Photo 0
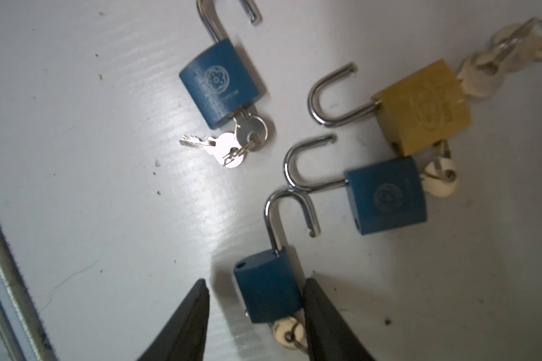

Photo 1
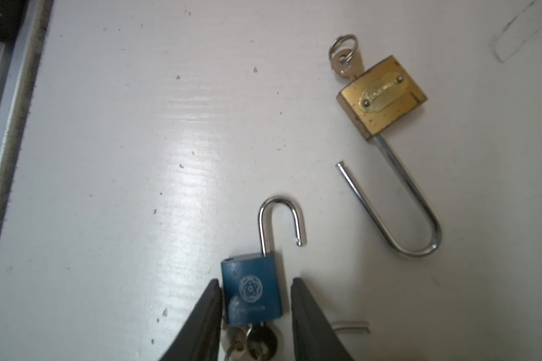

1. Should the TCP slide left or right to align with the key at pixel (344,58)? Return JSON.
{"value": "right"}
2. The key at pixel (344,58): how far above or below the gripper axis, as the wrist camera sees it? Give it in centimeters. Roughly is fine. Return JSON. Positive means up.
{"up_cm": 9}
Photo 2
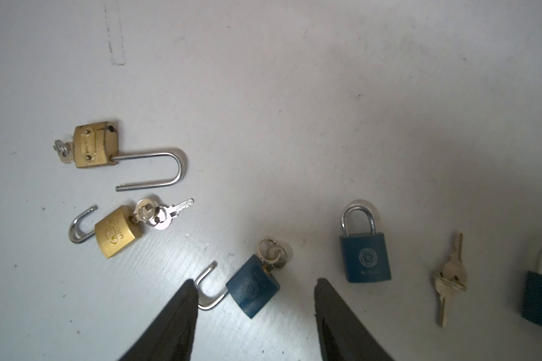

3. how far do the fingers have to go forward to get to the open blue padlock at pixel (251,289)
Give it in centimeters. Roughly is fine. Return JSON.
{"value_cm": 2}
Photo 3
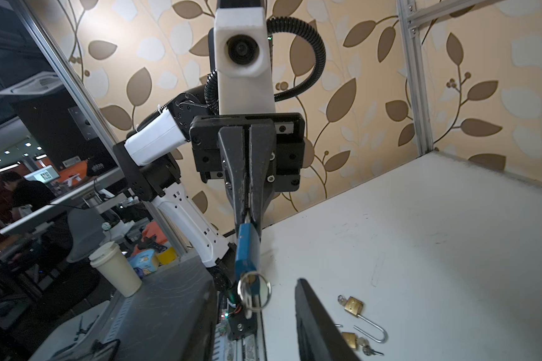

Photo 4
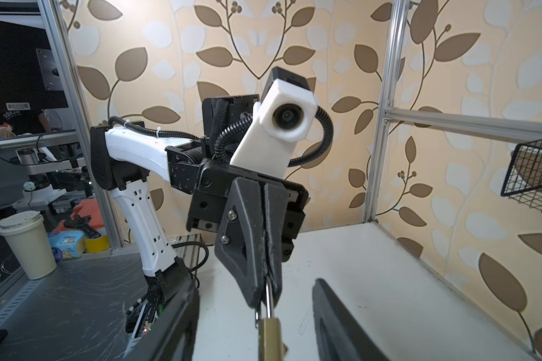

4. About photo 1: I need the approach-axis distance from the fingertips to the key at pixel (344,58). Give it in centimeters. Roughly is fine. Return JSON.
{"value_cm": 6}
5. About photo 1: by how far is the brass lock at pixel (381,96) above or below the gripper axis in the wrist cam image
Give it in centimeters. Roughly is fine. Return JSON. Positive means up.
{"up_cm": 7}
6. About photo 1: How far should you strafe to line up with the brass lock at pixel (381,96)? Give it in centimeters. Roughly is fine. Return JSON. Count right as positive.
{"right_cm": 6}
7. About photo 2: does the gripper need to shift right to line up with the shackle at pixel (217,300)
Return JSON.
{"value": false}
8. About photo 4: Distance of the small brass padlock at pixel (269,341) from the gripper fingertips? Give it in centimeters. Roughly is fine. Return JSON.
{"value_cm": 2}
